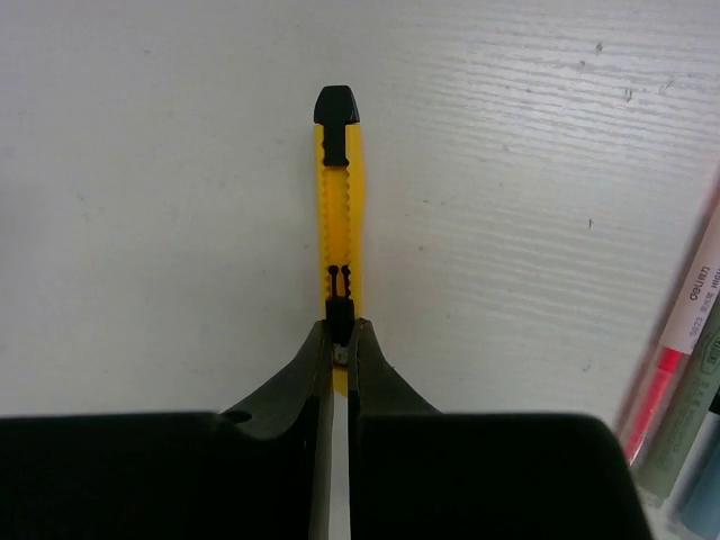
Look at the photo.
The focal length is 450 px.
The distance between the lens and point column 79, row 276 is 0.191 m.
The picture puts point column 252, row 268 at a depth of 0.178 m.
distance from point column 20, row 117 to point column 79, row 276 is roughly 0.069 m
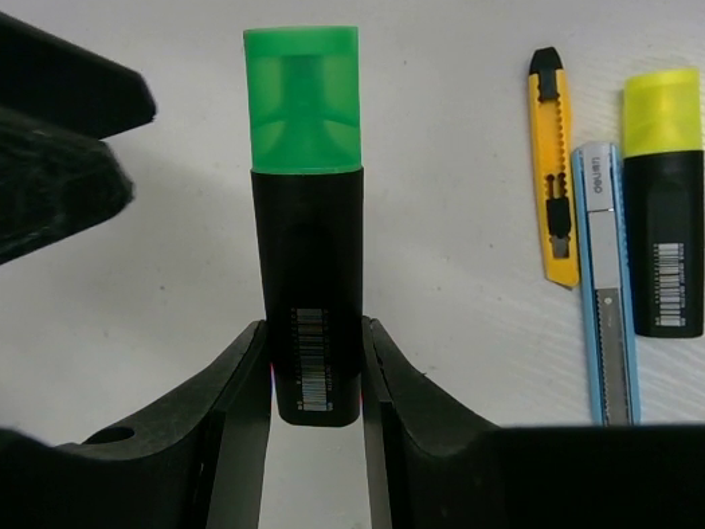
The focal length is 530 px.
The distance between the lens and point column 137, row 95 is 0.147 m.
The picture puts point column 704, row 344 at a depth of 0.213 m.
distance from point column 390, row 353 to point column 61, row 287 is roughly 0.313 m
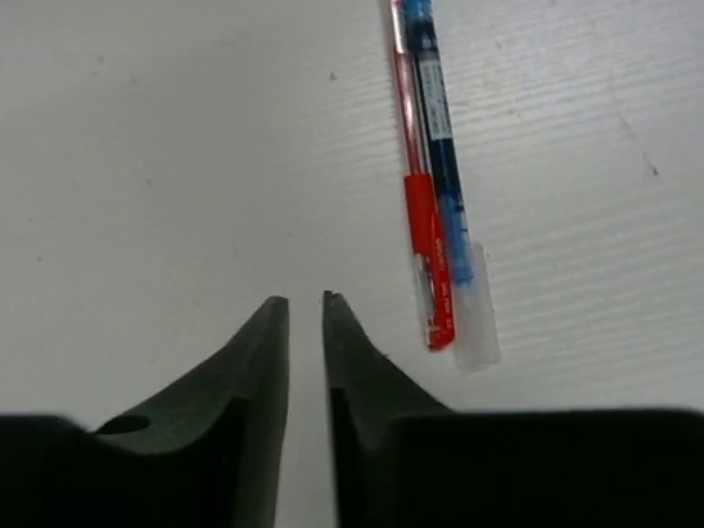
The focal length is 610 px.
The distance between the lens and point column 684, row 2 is 0.213 m.
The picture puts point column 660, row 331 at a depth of 0.217 m.
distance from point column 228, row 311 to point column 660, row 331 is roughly 0.159 m
